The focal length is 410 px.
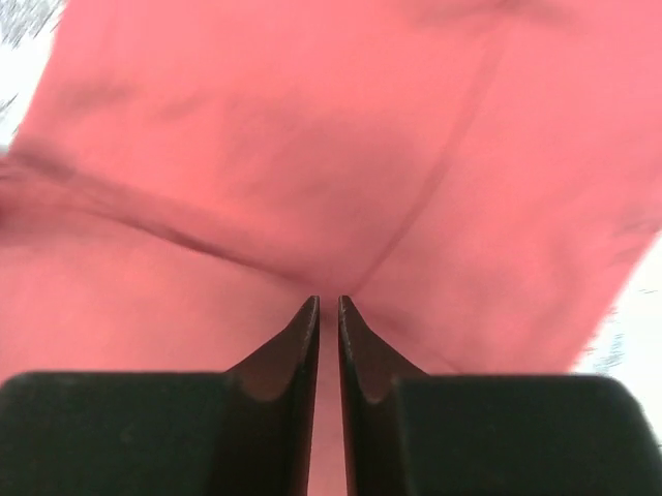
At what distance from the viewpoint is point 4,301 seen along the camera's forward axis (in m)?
0.192

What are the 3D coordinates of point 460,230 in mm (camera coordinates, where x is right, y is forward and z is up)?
(54, 170, 9)

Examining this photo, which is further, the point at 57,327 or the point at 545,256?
the point at 57,327

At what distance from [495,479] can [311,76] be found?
0.551 feet

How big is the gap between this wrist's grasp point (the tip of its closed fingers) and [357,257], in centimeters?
3.4

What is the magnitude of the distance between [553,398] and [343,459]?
0.166m

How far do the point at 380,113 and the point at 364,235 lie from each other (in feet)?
0.168

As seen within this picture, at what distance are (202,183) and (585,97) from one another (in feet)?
0.532

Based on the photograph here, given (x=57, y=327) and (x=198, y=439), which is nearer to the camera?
(x=198, y=439)

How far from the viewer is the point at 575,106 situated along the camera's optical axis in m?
0.161

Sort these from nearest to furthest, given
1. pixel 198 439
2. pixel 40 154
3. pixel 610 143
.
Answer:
pixel 198 439
pixel 610 143
pixel 40 154

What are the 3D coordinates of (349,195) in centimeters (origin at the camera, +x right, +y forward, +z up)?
(0.8, 17.3, 2.4)

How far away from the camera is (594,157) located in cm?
16.2

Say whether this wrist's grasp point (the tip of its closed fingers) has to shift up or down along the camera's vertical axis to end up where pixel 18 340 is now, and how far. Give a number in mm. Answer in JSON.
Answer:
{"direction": "down", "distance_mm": 23}

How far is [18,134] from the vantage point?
0.602ft

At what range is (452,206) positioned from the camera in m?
0.169

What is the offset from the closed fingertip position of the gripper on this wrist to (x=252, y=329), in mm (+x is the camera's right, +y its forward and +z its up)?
(-33, 31, -15)

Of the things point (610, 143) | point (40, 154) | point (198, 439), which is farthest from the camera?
point (40, 154)

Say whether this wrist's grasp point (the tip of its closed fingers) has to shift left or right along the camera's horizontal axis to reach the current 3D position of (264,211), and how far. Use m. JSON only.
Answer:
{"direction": "left", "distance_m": 0.028}

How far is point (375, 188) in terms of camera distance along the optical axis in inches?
6.76

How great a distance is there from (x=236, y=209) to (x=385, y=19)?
10.0 centimetres

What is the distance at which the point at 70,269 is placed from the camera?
0.615 feet

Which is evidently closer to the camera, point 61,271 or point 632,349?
point 632,349

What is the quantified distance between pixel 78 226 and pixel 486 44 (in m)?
0.195

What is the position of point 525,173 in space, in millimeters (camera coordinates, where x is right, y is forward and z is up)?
(80, 165, 33)

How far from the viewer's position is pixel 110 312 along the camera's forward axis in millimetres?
187

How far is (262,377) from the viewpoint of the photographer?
0.077 m
